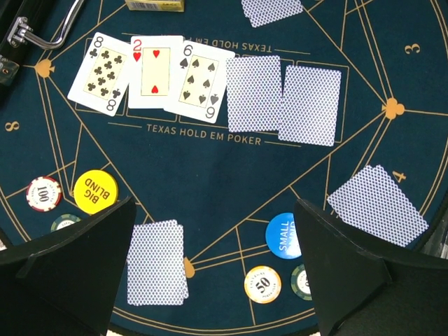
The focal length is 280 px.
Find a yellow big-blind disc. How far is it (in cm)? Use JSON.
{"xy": [95, 192], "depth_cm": 31.1}
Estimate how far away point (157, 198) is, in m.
0.312
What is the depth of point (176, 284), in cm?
30.4
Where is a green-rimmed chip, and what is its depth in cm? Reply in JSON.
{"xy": [299, 280], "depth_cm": 29.8}
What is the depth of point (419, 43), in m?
0.311
